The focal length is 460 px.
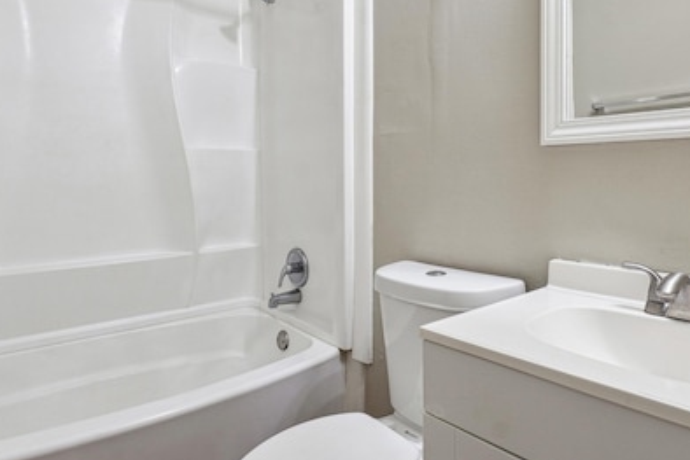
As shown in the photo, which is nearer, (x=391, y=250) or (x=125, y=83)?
(x=391, y=250)

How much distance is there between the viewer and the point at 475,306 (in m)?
1.09

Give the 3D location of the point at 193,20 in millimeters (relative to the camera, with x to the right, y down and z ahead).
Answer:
(-678, -958, 2069)

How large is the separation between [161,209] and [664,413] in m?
1.94

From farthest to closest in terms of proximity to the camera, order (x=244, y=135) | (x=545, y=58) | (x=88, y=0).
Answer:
(x=244, y=135)
(x=88, y=0)
(x=545, y=58)

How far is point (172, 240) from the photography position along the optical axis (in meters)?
2.11

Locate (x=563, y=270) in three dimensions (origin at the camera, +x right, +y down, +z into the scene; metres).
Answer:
(0.51, 0.09, 1.05)

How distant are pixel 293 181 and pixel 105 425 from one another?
109cm

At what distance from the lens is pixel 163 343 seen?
2.05 metres

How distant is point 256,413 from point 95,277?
892 millimetres

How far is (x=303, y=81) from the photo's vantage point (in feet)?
6.23

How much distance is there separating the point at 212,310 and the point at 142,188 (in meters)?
0.62

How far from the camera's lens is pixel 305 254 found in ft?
6.43

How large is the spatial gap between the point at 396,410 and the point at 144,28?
1771 mm

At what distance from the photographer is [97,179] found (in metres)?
1.92

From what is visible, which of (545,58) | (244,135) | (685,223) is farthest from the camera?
(244,135)

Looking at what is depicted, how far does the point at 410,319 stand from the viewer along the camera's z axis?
124 cm

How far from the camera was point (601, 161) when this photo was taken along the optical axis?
3.23ft

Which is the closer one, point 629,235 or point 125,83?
point 629,235

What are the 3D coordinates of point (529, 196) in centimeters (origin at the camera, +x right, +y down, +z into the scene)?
(47, -9, 113)

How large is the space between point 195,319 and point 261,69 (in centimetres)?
119

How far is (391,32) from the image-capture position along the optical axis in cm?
147

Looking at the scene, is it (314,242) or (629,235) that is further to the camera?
(314,242)
